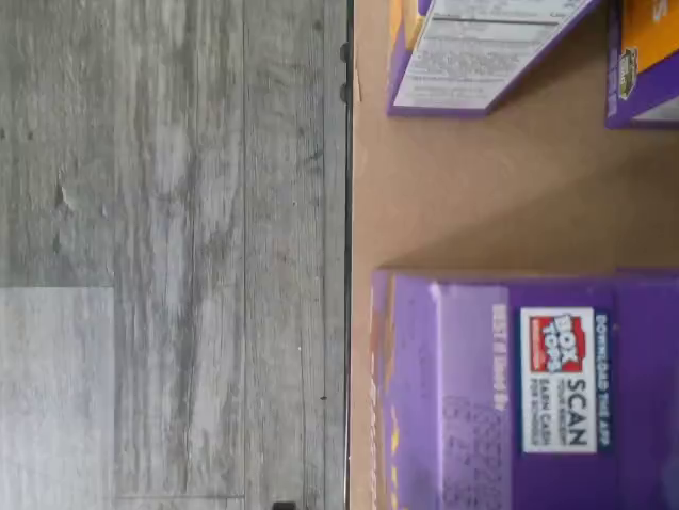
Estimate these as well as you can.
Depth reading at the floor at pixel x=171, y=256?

0.381 m

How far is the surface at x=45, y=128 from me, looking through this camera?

0.381 m

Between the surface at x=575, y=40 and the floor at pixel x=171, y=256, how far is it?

0.247 m

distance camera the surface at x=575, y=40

0.311 m

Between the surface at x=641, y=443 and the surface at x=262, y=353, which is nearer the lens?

the surface at x=641, y=443

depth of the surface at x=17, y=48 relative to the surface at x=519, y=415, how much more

0.271 m

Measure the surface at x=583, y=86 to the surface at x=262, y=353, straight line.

0.225 m

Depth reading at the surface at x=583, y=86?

0.311 m

